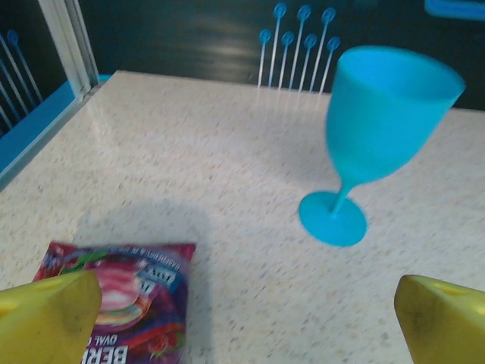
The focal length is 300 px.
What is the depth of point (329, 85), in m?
0.52
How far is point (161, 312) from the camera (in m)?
0.21
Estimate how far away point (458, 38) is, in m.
0.45
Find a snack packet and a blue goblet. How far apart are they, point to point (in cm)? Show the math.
Snack packet: at (114, 296), depth ≈ 21.7 cm
Blue goblet: at (379, 129), depth ≈ 19.8 cm
Gap in the image plane ≈ 22.2 cm
Depth gap = 21.7 - 19.8 = 1.9 cm
Total distance = √(gap in the image plane² + depth gap²) = √(22.2² + 1.9²) = 22.3 cm
